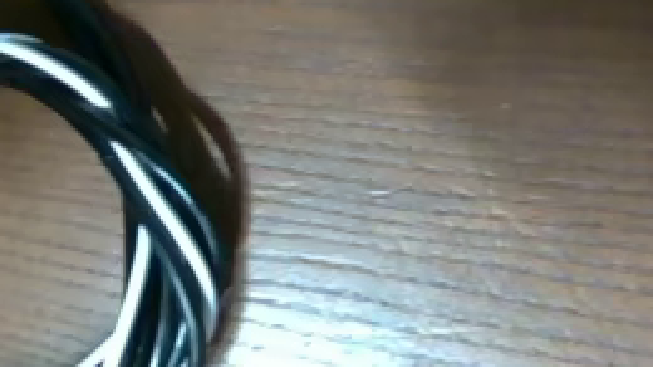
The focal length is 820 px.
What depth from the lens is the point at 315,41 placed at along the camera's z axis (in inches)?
6.96

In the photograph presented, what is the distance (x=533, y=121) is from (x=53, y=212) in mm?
113

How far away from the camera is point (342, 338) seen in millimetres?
182

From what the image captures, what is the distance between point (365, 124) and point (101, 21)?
65 millimetres

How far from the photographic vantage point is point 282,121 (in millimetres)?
180

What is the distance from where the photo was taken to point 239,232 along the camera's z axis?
18.5cm

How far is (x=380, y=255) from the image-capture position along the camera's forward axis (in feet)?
0.585

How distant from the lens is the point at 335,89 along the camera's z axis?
0.580 feet

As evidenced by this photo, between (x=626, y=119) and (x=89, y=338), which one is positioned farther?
(x=89, y=338)

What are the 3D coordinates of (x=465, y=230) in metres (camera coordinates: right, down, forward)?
(0.028, 0.009, 0.174)

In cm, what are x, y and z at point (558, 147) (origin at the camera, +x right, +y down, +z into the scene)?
(4.5, -0.7, 16.9)

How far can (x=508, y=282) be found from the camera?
0.173 metres

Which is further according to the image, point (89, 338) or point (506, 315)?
point (89, 338)

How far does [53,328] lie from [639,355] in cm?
13.2

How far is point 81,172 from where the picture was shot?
0.192m

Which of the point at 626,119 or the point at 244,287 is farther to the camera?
the point at 244,287

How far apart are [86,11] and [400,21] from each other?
0.233ft

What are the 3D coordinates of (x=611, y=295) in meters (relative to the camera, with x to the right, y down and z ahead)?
(0.055, 0.022, 0.169)

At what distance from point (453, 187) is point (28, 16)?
4.25 inches

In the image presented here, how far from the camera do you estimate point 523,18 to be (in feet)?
0.550

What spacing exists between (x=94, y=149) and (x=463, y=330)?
0.093 meters
